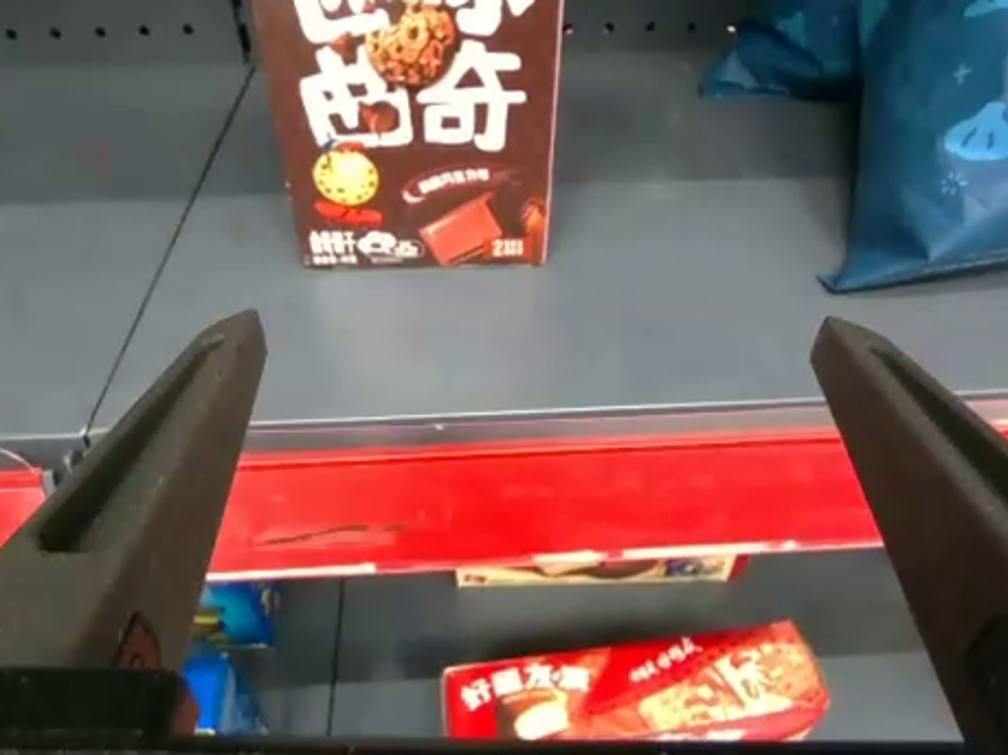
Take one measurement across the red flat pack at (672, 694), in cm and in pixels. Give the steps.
Physical size ≈ 24.7 cm
Edges: (444, 726), (822, 674)
Size in pixels = √((822 - 444)² + (726 - 674)²) = 382 px
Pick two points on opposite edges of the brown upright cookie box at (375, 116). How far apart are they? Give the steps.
Physical size ≈ 8.8 cm
Edges: (273, 116), (554, 116)
Size in pixels = 554 - 273 = 281 px
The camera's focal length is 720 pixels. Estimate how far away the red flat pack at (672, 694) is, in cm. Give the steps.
Distance from the camera = focal length × physical size / size in pixels = 720 × 24.7 / 382 = 46.6 cm
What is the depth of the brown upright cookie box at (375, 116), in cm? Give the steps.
Distance from the camera = focal length × physical size / size in pixels = 720 × 8.8 / 281 = 22.5 cm
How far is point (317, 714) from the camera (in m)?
0.562
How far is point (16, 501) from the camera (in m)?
0.205
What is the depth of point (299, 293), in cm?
25.6
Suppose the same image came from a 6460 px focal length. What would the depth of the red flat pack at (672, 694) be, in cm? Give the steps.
Distance from the camera = focal length × physical size / size in pixels = 6460 × 24.7 / 382 = 417.7 cm
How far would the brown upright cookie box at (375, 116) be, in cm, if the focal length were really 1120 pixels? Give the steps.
Distance from the camera = focal length × physical size / size in pixels = 1120 × 8.8 / 281 = 35.1 cm
